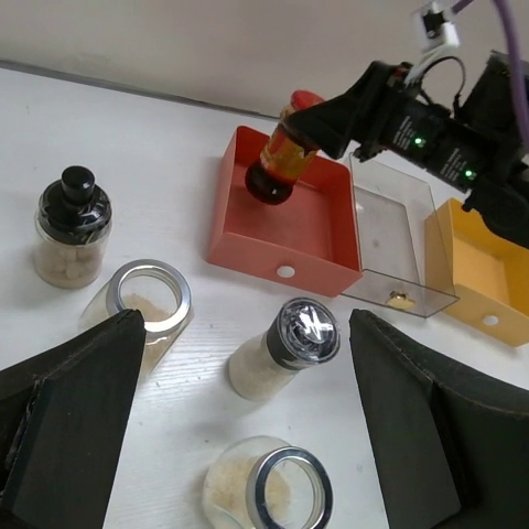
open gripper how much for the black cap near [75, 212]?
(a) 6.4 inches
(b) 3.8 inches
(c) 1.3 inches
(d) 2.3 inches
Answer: (d)
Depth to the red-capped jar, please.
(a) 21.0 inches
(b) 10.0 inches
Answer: (a)
